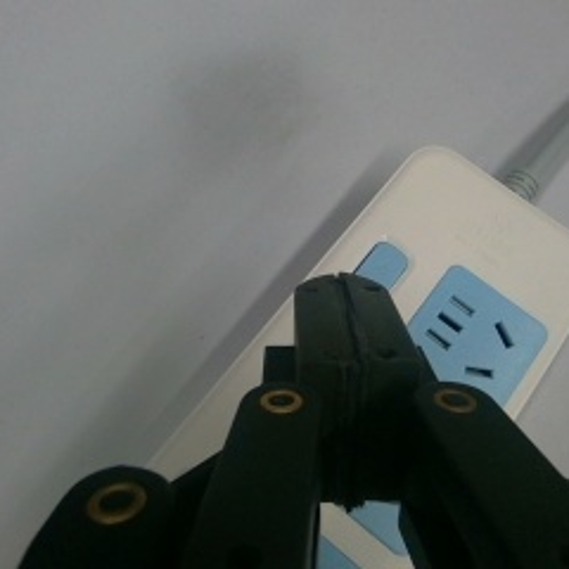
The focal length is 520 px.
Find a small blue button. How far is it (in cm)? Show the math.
Position in the image: (382, 261)
Edges: (367, 252), (400, 276)
Span in pixels = sqrt((400 - 367)^2 + (276 - 252)^2) = 41 px
Actual span: about 1.2 cm
Depth = focal length * actual span / span in pixels = 520 * 1.2 / 41 = 15.2 cm
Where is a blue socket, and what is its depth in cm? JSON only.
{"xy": [477, 340], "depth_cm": 14.8}
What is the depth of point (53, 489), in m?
0.157
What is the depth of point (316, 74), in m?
0.211
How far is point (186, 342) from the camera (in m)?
0.174
